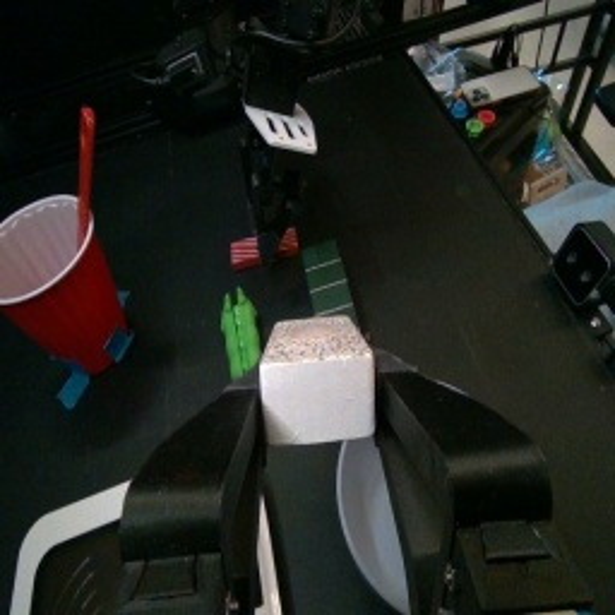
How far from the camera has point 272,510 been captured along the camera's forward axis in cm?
30.4

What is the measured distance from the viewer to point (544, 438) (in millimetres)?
308

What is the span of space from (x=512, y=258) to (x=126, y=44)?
653mm

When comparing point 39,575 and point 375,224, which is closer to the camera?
point 39,575

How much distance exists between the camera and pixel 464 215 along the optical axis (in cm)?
43.4

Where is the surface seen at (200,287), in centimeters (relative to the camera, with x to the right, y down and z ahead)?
(-12.4, -2.0, 43.3)

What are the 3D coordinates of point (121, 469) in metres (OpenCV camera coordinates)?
(-0.171, 0.109, 0.341)

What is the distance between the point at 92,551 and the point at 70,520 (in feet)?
0.102

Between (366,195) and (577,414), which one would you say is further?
(366,195)

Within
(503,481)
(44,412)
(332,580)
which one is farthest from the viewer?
(44,412)

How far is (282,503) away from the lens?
1.002ft

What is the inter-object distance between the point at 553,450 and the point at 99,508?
1.245 feet

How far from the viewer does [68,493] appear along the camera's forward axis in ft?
1.101

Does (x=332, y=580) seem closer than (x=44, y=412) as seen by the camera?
Yes

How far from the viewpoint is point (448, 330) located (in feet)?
1.203

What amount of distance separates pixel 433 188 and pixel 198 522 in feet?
1.484

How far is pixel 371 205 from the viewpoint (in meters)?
0.461

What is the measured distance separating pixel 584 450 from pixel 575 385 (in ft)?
0.145

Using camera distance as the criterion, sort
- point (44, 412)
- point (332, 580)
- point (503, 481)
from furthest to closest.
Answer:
point (44, 412)
point (332, 580)
point (503, 481)

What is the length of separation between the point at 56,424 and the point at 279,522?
243 mm

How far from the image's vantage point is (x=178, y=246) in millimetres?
470

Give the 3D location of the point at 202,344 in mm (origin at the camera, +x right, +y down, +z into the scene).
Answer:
(-111, 27, 395)

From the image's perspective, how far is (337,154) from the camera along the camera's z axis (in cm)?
51.5
